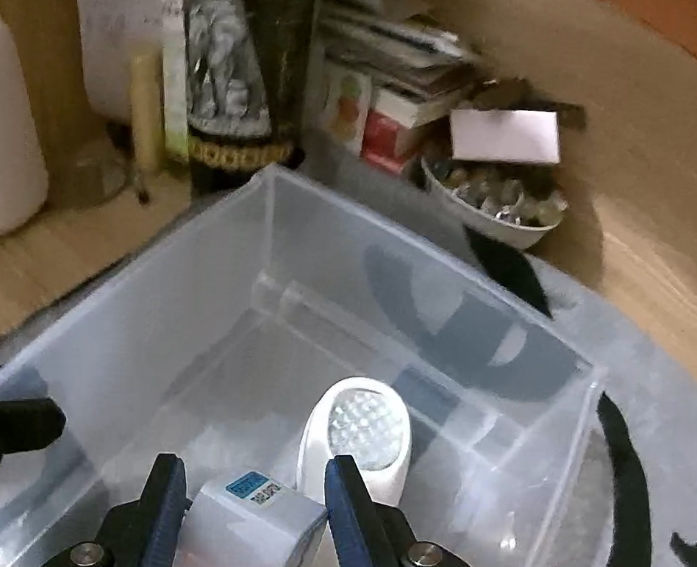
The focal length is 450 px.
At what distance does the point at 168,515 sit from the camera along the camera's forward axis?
82 mm

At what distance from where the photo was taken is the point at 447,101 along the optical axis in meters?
0.28

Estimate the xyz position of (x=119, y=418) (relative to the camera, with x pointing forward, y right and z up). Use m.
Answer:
(0.165, -0.094, -0.055)

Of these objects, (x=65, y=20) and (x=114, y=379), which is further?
(x=65, y=20)

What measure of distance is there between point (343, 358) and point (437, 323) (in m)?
0.05

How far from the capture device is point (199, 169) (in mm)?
263

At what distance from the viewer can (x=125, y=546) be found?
6.6cm

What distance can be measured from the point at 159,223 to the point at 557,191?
0.28 metres

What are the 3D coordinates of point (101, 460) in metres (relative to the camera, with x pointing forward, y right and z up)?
(0.156, -0.100, -0.072)

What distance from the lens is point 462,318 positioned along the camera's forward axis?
0.589 ft

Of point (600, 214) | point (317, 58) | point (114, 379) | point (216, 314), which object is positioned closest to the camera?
point (114, 379)

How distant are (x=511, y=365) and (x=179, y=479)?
136 millimetres

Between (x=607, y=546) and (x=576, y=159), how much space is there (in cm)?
26.5

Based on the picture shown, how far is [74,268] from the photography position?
0.24 meters

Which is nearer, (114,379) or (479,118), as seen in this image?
(114,379)

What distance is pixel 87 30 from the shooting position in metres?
0.28

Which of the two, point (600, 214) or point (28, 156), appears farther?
point (600, 214)

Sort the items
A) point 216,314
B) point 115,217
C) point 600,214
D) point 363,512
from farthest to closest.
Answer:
point 600,214, point 115,217, point 216,314, point 363,512

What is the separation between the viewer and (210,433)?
0.18m

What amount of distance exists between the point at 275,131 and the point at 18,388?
19.2 centimetres

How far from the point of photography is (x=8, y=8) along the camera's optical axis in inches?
8.48

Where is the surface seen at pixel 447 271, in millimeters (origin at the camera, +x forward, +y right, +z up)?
(171, 38, 5)

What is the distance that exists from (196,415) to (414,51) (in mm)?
227
